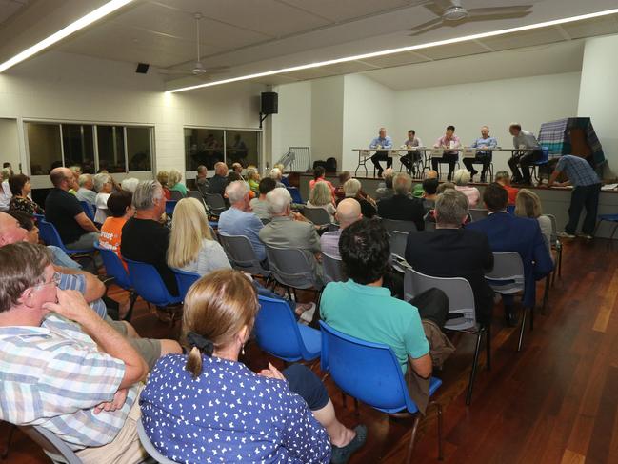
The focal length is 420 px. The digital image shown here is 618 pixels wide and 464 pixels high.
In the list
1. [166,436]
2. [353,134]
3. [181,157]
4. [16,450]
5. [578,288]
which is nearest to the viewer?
[166,436]

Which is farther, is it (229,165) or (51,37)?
(229,165)

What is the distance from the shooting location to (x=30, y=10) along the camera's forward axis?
5.34 meters

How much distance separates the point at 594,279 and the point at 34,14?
7.52 metres

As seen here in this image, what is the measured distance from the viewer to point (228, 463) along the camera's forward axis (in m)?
1.10

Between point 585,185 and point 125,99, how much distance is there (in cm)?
930

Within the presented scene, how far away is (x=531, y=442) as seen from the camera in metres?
2.20

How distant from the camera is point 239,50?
7898mm

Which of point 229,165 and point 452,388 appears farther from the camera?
point 229,165

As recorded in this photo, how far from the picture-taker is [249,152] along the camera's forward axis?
40.5 ft

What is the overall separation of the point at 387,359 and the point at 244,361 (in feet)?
5.37

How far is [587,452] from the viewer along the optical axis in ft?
6.97

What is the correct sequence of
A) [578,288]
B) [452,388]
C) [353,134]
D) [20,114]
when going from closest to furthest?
[452,388]
[578,288]
[20,114]
[353,134]

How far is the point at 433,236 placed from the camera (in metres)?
2.60

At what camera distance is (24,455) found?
2.16m

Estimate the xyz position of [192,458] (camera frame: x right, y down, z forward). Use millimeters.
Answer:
(-309, 604, 1126)

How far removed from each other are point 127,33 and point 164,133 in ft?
11.3

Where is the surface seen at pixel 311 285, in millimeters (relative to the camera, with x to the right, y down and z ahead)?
(23, 432, 3426)

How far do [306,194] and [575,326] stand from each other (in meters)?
8.13

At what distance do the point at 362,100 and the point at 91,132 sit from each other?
8137 millimetres

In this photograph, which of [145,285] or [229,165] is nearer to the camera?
[145,285]

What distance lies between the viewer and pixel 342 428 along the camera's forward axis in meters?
1.97

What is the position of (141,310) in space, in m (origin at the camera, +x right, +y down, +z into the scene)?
(-1.60, 0.75, 4.04)
